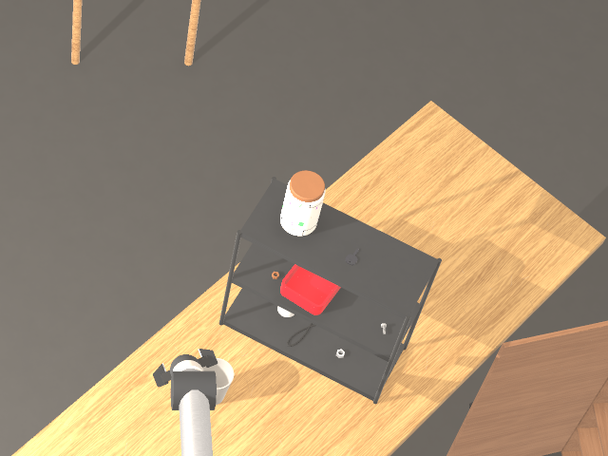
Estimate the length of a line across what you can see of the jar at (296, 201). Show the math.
Physical size ≈ 8.4 cm
Opposite edges: (284, 198), (320, 207)
Size in pixels = √((320 - 284)² + (207 - 198)²) = 37 px
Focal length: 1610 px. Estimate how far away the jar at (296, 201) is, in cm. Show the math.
Distance = focal length · physical size / size in pixels = 1610 · 8.4 / 37 = 365.5 cm
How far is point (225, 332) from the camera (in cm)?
405.1
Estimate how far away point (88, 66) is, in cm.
538.7
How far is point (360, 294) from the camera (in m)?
3.67
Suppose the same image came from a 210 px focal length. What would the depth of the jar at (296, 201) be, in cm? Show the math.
Distance = focal length · physical size / size in pixels = 210 · 8.4 / 37 = 47.7 cm
